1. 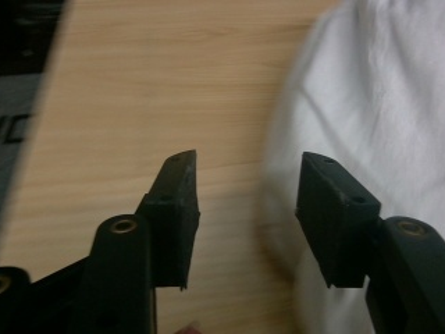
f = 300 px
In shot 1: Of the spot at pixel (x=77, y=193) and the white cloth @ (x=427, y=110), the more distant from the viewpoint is the white cloth @ (x=427, y=110).
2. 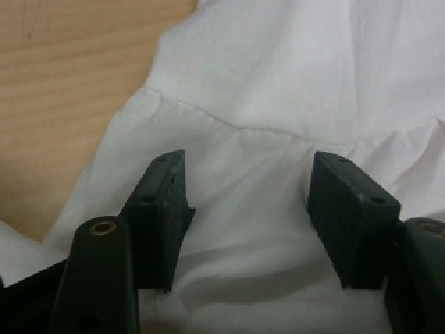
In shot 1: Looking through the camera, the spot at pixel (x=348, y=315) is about 5.1 inches away.
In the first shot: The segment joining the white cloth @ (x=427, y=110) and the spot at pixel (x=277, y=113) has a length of 4.3 inches.
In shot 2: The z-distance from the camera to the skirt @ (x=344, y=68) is 5.4 inches.
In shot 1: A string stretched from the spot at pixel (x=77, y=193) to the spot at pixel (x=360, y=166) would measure 7.2 inches.
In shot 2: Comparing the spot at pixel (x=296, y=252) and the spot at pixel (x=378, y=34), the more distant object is the spot at pixel (x=378, y=34).
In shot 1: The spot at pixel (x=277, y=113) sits 8.7 inches from the camera.
